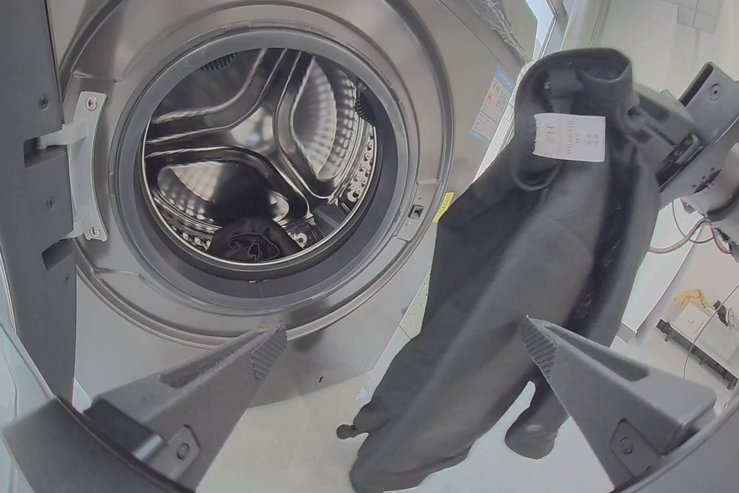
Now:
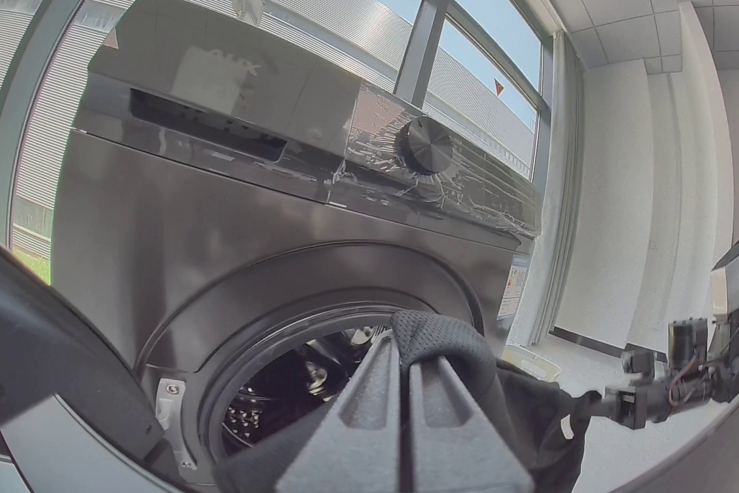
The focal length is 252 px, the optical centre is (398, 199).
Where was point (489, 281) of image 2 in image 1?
[466, 78]
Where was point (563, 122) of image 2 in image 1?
[578, 34]
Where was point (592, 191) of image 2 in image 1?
hidden
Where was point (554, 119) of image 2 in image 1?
[569, 27]
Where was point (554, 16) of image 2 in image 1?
out of view
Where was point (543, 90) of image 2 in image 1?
out of view
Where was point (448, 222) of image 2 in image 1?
out of view
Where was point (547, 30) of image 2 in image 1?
out of view
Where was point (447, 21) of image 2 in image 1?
out of view
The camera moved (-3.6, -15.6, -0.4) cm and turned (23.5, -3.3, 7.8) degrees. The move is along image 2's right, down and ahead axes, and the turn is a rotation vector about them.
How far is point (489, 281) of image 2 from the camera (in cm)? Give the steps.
Match in image 1: (466, 78)
Lens distortion: too large to triangulate
Depth ≈ 33.8 cm
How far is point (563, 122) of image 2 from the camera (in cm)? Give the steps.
Match in image 1: (578, 34)
Lens distortion: too large to triangulate
Depth ≈ 182.4 cm
